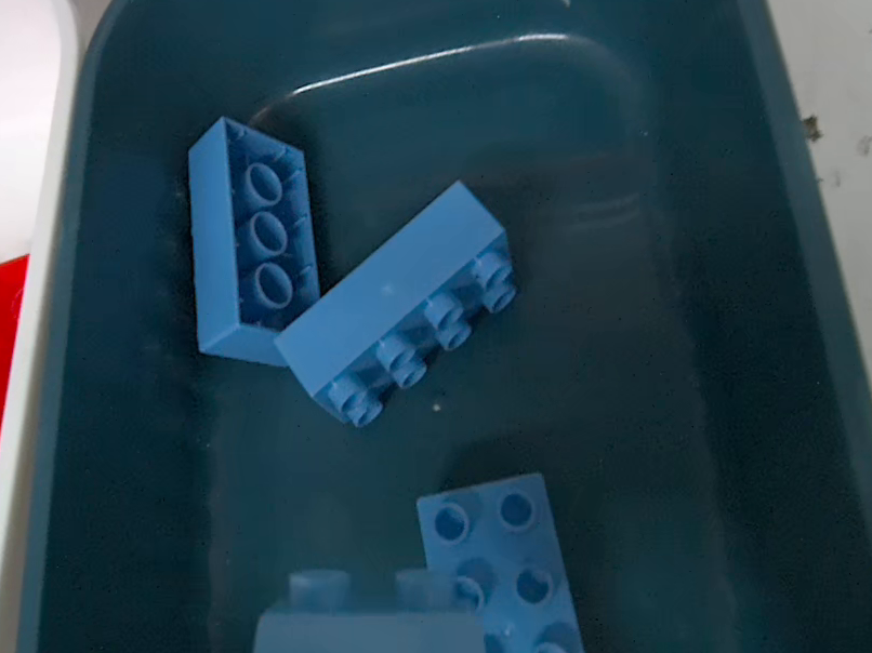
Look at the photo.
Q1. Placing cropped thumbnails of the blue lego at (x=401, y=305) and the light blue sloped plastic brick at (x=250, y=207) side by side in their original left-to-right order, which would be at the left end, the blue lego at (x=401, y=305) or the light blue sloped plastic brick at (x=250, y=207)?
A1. the light blue sloped plastic brick

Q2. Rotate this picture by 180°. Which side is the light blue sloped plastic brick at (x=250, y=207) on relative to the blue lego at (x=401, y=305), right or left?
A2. right

